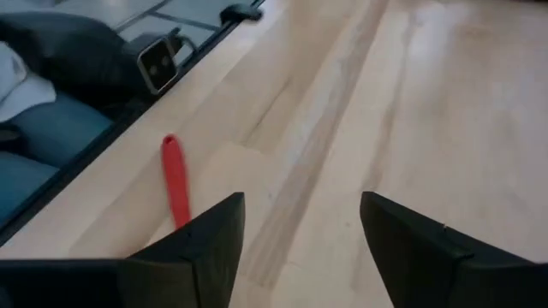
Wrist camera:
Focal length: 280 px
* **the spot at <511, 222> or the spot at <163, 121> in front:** spot at <511, 222>
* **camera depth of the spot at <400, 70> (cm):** 32.2
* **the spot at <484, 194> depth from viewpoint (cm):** 21.8
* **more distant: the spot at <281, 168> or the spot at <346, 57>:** spot at <346, 57>
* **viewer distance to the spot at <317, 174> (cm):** 22.8
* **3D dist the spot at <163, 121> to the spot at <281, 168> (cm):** 12.5
